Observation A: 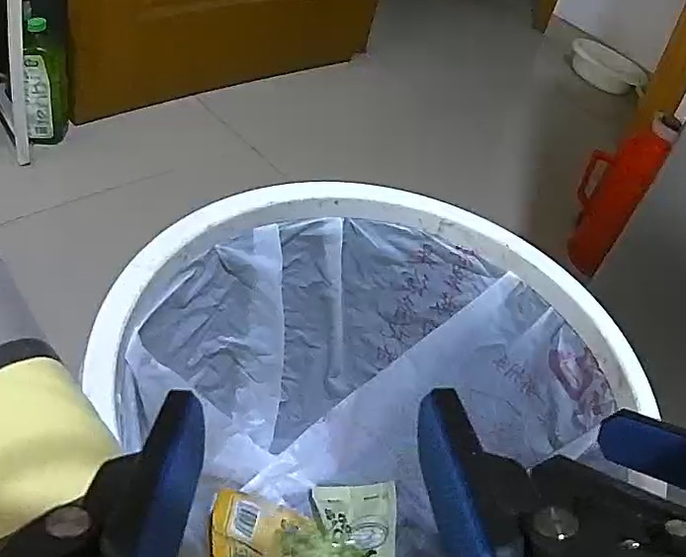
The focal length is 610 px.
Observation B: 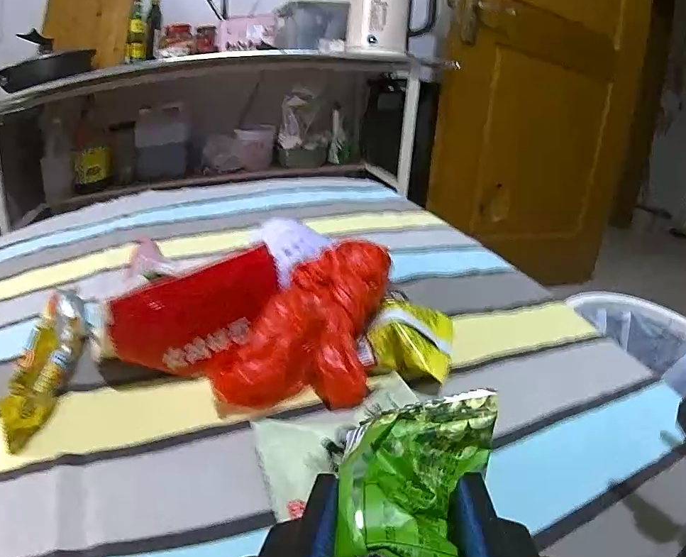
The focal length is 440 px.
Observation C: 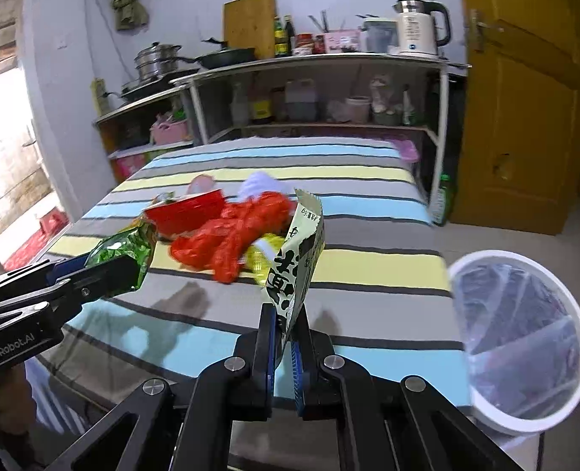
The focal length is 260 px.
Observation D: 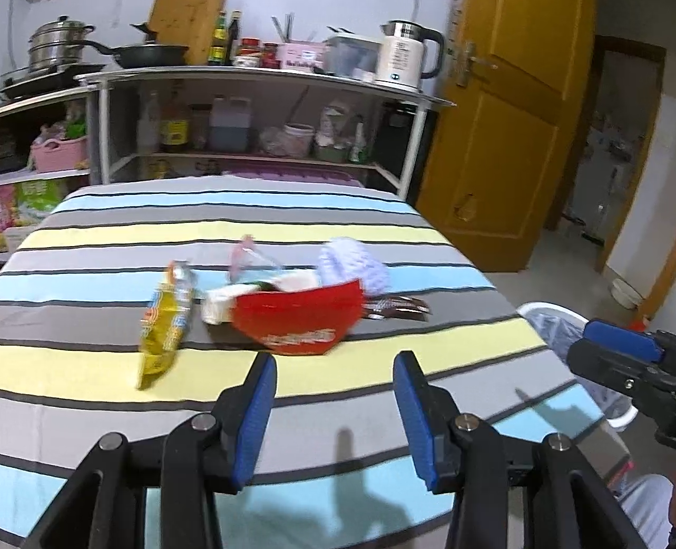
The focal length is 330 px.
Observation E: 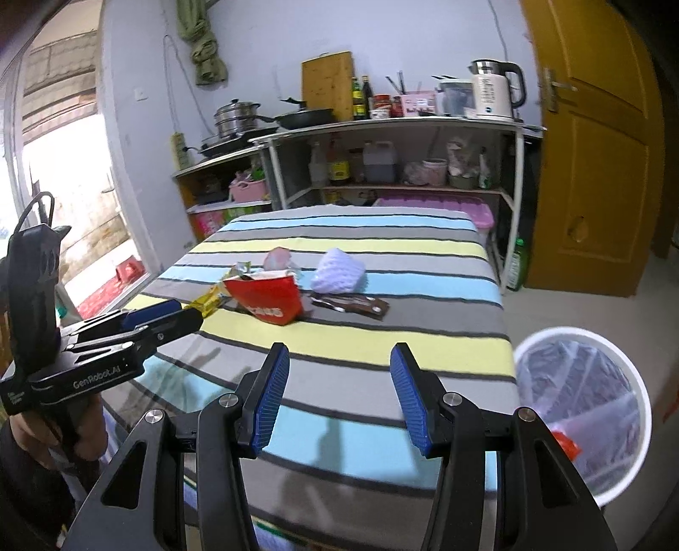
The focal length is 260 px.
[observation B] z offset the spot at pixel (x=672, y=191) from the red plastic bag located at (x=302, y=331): 251.6 centimeters
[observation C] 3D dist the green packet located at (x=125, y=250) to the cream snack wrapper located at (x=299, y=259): 11.3 centimeters
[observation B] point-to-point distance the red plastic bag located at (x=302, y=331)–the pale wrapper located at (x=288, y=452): 5.6 centimeters
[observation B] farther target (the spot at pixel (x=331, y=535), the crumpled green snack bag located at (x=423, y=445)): the crumpled green snack bag located at (x=423, y=445)
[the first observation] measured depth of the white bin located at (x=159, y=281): 24.4 centimeters
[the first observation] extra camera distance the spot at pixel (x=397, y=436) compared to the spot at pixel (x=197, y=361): 6.0 centimeters
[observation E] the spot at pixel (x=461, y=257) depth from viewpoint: 34.4 centimeters
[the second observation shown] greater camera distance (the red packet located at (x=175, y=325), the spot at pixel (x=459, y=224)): the spot at pixel (x=459, y=224)
